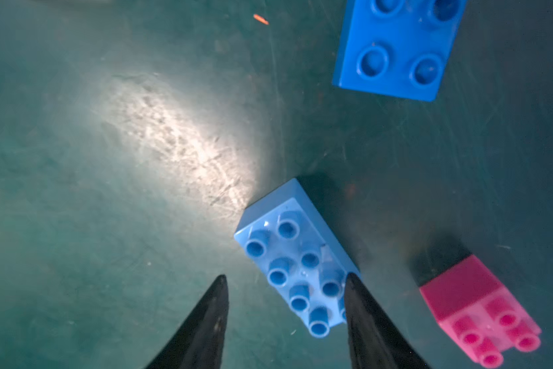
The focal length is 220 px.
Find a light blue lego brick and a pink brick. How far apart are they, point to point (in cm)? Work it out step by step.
Light blue lego brick: at (284, 236), depth ≈ 9.0 cm
Pink brick: at (479, 313), depth ≈ 9.7 cm
Difference across the image ≈ 9.2 cm
Depth difference = 9.7 - 9.0 = 0.7 cm
Distance = √(difference across the image² + depth difference²) = √(9.2² + 0.7²) = 9.2 cm
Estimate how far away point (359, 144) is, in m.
0.10
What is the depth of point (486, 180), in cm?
10.0
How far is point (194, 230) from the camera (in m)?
0.12
